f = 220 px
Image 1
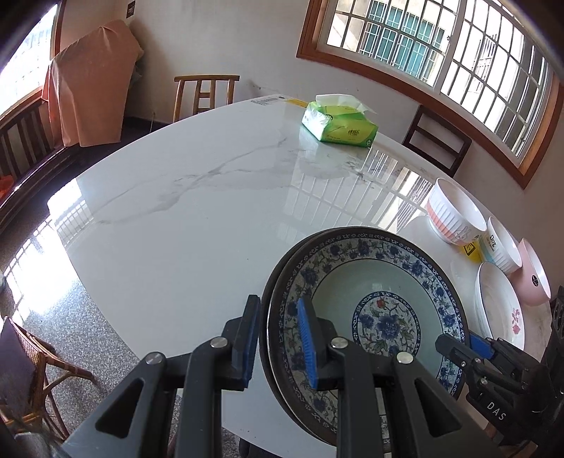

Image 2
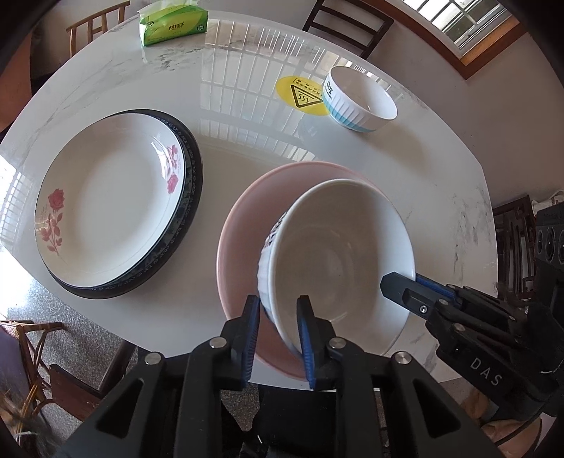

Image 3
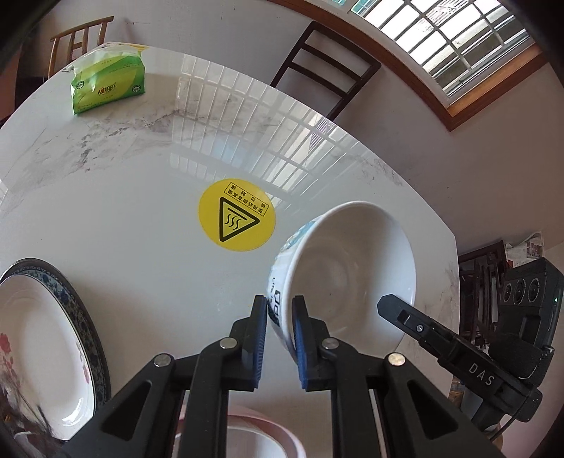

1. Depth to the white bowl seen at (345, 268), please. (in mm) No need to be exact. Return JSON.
{"answer_mm": 165}
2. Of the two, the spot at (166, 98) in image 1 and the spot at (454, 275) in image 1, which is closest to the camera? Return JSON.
{"answer": "spot at (454, 275) in image 1"}
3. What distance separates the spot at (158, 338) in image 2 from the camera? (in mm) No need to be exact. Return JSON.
{"answer_mm": 158}
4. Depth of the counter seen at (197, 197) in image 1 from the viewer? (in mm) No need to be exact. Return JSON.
{"answer_mm": 224}
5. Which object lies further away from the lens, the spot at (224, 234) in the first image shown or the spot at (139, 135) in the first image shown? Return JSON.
{"answer": "spot at (139, 135) in the first image shown"}
